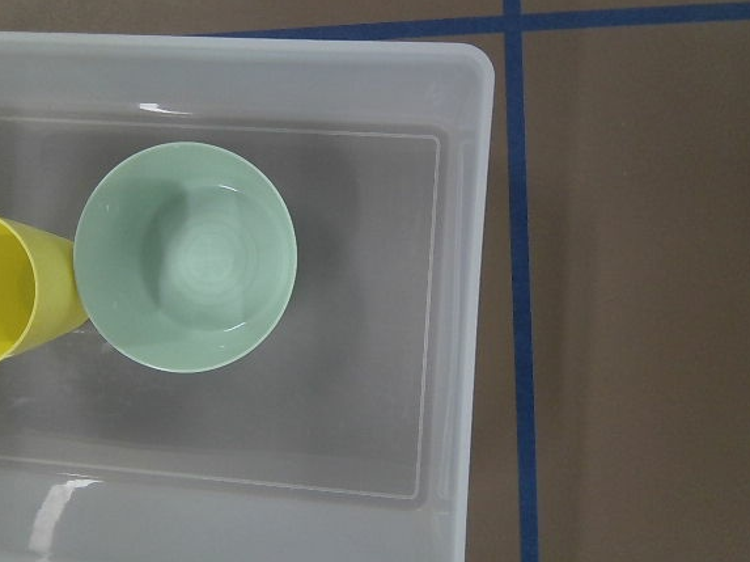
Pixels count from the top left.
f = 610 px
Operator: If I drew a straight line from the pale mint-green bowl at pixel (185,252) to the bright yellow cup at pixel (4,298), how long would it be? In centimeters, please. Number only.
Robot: 10.1
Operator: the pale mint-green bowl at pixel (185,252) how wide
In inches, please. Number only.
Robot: 4.6
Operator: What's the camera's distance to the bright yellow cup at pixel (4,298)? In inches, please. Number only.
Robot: 13.3
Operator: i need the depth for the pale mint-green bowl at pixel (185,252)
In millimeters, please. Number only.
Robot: 360
